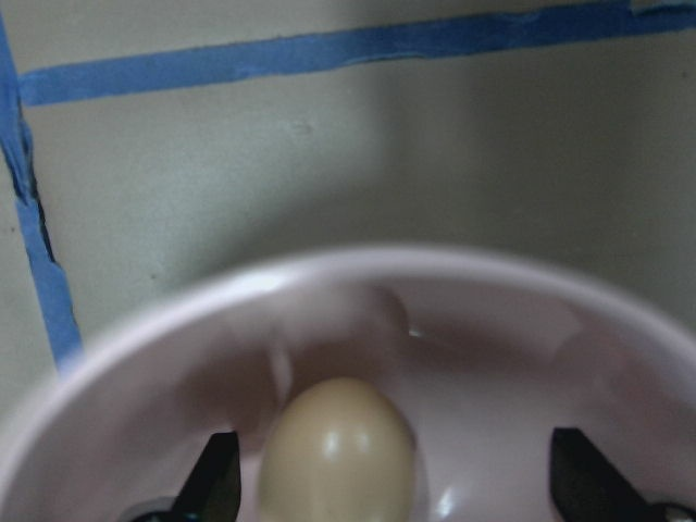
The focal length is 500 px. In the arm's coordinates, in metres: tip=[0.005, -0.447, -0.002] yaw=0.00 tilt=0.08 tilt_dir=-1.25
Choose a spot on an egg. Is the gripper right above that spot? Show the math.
Egg: at (337, 450)
Going straight down, the gripper lands at: (390, 443)
Gap right in the image ~ -0.016 m
Gap up in the image ~ 0.014 m
Image right, in the arm's axes = (cos(yaw), sin(yaw)) = (cos(0.00), sin(0.00)) = (1.000, 0.000)
Image up, in the arm's axes = (-sin(yaw), cos(yaw)) = (0.000, 1.000)
Move = gap right * image right + gap up * image up = -0.016 * (1.000, 0.000) + 0.014 * (0.000, 1.000) = (-0.016, 0.014) m
Target = tip + move = (0.005, -0.447) + (-0.016, 0.014) = (-0.011, -0.433) m
Length of the move = sqrt((-0.016)**2 + 0.014**2) = 0.021 m
Lined up (within 0.02 m)? 0.021 >= 0.02, so no
